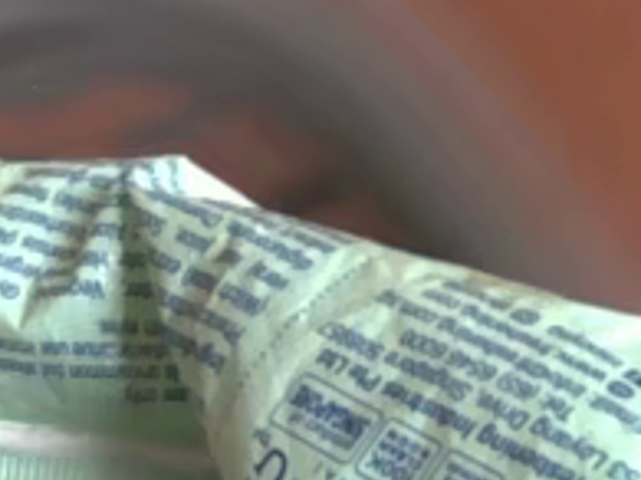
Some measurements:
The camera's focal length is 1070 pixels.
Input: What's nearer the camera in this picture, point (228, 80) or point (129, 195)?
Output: Point (129, 195)
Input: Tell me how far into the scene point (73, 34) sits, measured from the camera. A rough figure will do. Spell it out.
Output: Fifty-eight centimetres
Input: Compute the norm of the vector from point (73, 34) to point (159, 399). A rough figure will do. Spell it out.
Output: Fifty-two centimetres
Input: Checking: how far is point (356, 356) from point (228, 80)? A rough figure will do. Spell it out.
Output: Fifty-five centimetres
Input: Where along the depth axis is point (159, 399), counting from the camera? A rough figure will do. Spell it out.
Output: Nine centimetres
